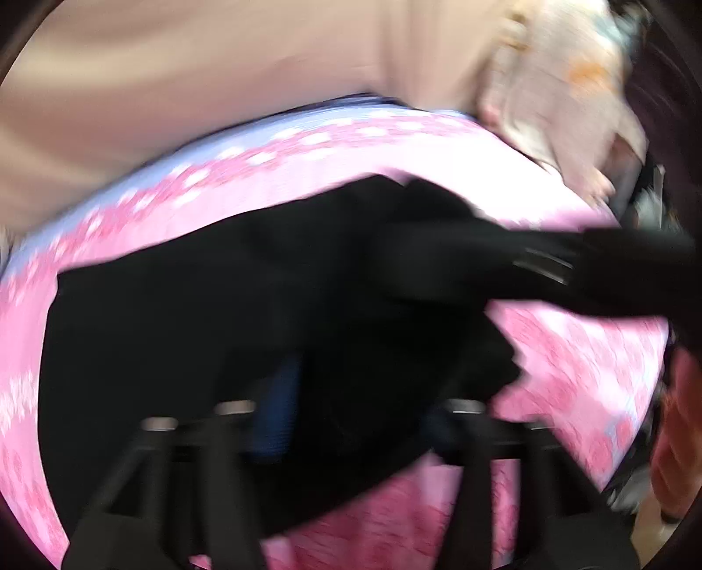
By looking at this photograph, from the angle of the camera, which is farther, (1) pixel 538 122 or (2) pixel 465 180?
(1) pixel 538 122

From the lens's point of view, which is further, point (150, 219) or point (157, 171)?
point (157, 171)

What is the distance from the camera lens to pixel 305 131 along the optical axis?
0.39 meters

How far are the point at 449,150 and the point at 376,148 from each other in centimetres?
11.9

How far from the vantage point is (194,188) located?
11.85 inches

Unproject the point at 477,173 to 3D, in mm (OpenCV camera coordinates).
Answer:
(174, -154, 316)

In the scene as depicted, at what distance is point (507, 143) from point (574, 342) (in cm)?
45.4

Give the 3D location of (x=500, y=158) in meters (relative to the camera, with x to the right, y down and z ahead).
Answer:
(0.252, -0.214, 0.363)

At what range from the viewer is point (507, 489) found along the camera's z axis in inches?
3.91

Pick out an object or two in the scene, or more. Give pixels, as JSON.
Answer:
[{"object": "pants", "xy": [220, 316]}]

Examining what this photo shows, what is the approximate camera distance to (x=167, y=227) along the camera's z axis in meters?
0.25

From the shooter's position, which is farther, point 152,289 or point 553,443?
point 152,289

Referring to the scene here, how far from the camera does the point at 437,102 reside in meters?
0.46

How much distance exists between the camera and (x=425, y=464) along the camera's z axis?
117 mm

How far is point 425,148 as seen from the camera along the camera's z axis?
0.36 m

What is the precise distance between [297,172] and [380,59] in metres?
0.31

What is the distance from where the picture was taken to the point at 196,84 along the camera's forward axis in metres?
0.26

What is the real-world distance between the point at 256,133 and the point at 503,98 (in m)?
0.50
